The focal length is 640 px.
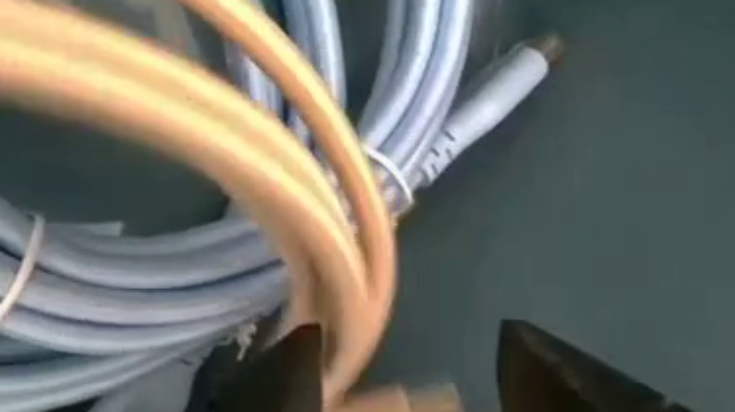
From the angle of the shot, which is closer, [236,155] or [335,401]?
[236,155]

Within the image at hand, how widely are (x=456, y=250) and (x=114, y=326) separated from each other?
0.273 feet

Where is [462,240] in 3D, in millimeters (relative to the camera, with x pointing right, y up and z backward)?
(24, -9, -163)

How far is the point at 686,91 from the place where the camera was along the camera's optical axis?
0.497ft

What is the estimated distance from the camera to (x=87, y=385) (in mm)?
131

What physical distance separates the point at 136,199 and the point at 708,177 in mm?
130

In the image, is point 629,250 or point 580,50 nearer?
point 629,250

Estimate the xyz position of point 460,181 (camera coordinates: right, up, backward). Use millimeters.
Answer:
(25, 6, -172)

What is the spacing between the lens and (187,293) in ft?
0.436

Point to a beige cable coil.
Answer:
(109,40)

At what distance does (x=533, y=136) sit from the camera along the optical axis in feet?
0.553

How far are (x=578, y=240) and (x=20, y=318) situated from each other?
12.1 cm

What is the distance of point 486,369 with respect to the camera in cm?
14.3

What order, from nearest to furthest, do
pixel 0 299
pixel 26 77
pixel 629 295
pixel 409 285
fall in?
pixel 26 77 < pixel 0 299 < pixel 629 295 < pixel 409 285

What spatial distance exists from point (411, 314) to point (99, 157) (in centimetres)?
8.3

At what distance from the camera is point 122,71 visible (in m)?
0.078

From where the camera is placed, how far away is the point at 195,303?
132 mm

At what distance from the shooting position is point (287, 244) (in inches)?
4.11
